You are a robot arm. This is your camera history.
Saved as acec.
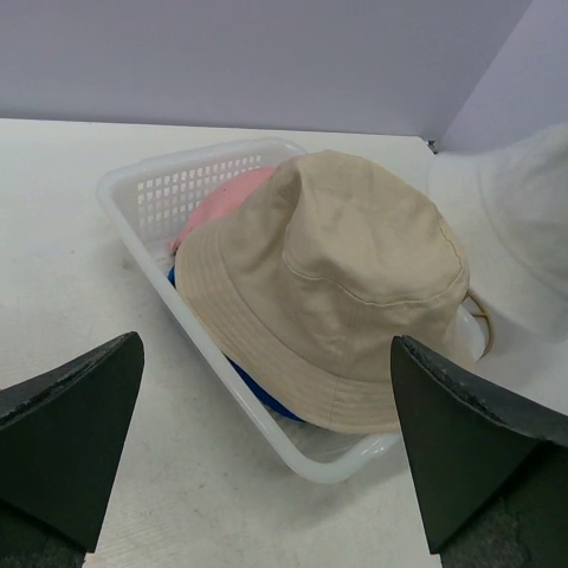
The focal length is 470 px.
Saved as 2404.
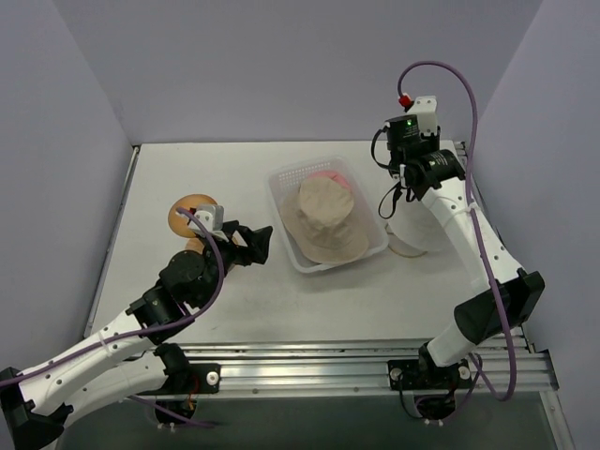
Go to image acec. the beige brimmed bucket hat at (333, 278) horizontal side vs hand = right
